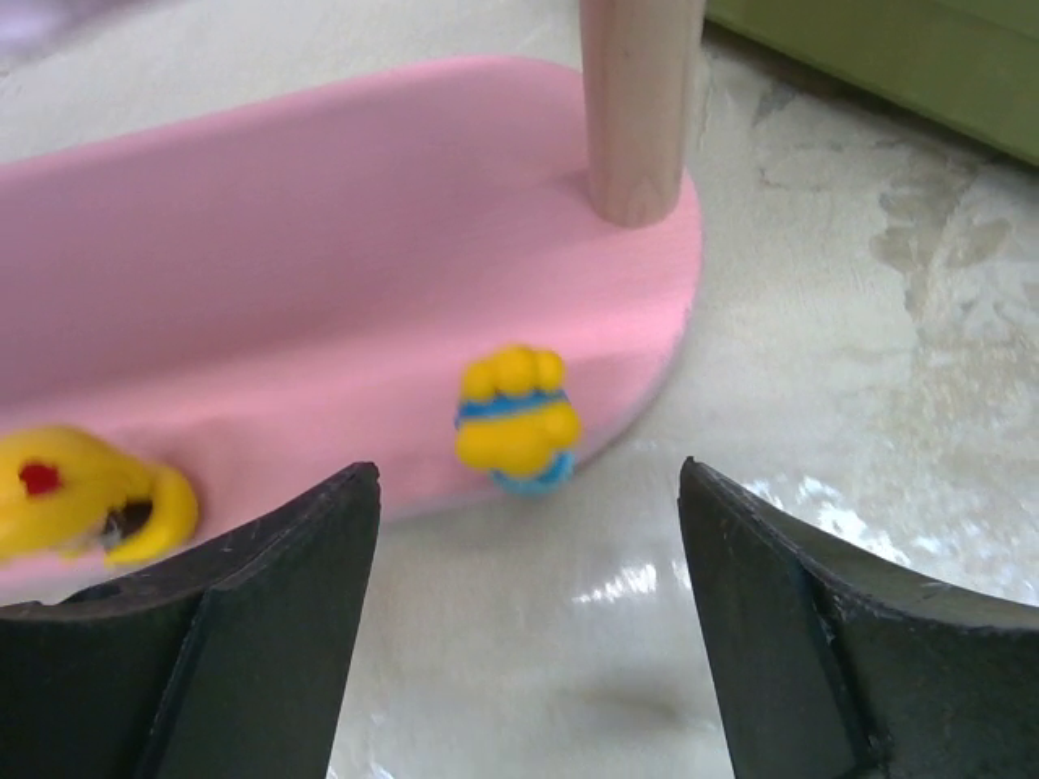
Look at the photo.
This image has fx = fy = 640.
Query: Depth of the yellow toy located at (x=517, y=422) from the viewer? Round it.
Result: 14 cm
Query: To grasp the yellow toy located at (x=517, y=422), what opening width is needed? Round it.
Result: 3 cm
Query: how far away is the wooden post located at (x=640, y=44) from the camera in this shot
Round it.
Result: 15 cm
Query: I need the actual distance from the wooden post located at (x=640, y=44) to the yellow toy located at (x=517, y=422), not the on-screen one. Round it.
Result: 9 cm
